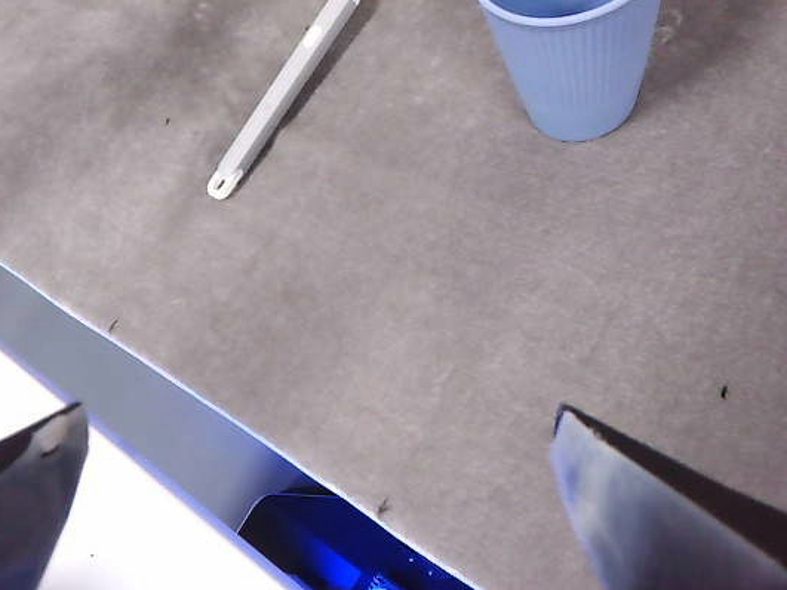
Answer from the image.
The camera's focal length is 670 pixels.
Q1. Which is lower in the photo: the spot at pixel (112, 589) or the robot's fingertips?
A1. the spot at pixel (112, 589)

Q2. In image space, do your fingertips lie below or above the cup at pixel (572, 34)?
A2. below

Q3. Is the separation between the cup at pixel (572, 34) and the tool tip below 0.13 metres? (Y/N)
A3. N

